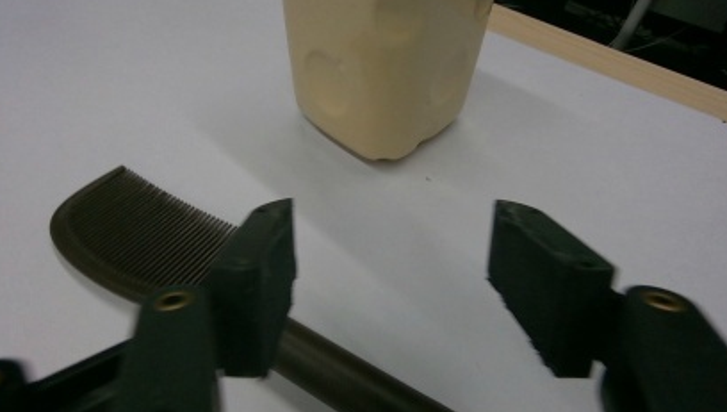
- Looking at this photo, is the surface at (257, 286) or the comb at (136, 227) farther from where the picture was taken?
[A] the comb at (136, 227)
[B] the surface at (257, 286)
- A
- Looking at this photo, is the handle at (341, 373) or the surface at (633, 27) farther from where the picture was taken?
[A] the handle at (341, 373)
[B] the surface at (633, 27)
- B
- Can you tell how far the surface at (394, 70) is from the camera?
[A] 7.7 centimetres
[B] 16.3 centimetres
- B
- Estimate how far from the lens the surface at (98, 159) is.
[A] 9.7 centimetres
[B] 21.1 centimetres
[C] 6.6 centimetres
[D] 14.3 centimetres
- B
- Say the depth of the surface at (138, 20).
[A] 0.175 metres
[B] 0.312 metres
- B
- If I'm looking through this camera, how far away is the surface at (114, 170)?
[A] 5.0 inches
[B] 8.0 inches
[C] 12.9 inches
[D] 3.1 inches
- B
